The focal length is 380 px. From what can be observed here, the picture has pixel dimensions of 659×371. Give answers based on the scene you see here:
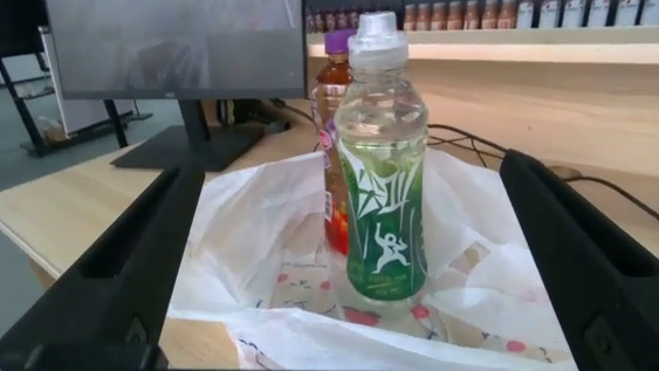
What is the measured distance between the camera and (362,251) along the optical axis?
29.2 cm

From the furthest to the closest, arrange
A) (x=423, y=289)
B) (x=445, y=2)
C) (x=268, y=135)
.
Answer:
(x=445, y=2) > (x=268, y=135) > (x=423, y=289)

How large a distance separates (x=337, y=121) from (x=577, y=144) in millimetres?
396

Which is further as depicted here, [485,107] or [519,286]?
[485,107]

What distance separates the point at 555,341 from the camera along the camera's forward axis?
23.1 centimetres

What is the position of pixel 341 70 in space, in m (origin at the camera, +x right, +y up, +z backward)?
(0.010, 0.094, -0.315)

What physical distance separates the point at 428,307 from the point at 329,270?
0.100 metres

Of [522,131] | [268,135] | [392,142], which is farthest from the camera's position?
[268,135]

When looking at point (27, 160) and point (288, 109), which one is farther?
point (27, 160)

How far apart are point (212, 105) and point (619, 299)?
759 millimetres

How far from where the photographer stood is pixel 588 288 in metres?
0.082

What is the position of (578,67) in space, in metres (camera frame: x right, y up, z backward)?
(0.299, 0.142, -0.460)

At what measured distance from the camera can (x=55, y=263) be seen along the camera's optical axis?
442 mm

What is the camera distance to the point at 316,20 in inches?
77.34

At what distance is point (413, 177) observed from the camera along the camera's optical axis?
0.263m

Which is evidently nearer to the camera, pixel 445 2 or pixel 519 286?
pixel 519 286

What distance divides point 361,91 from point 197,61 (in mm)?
447

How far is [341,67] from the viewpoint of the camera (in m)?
0.316

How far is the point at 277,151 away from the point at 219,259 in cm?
32.8

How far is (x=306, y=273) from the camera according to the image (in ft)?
1.204

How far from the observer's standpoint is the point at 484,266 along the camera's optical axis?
29.0cm

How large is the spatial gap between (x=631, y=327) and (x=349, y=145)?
0.194m

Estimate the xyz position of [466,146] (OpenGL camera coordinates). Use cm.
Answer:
(19.7, 5.5, -55.5)
